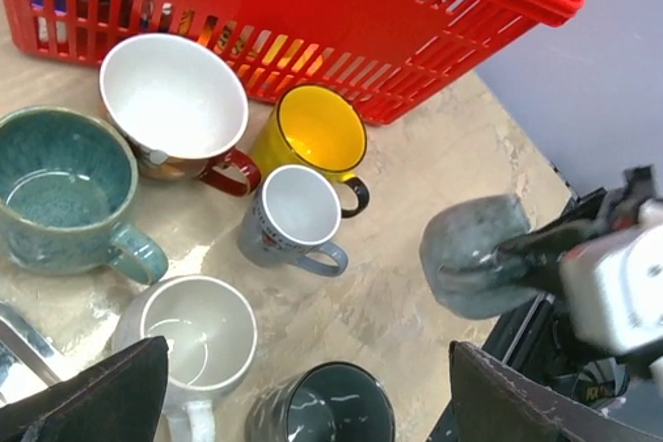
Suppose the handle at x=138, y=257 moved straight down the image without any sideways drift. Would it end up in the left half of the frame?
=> yes
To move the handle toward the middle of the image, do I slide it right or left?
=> right
